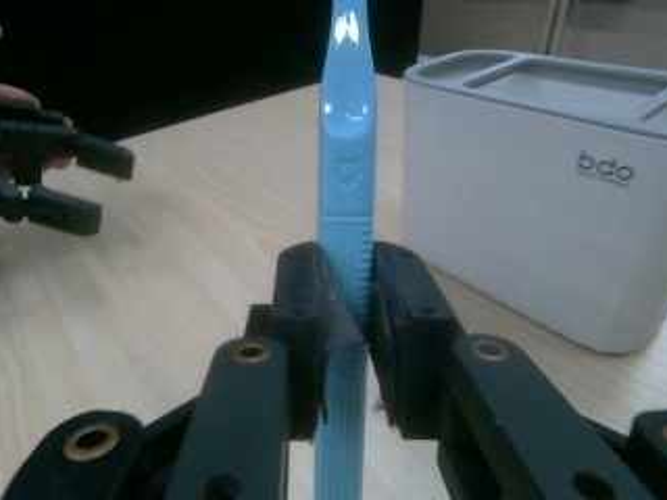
distant one of the surface at (219, 194), the light blue toothbrush at (347, 157): the surface at (219, 194)
which farther the surface at (182, 171) or the surface at (192, 340): the surface at (182, 171)
lens-to-surface at (311, 457) distance: 18.3 cm
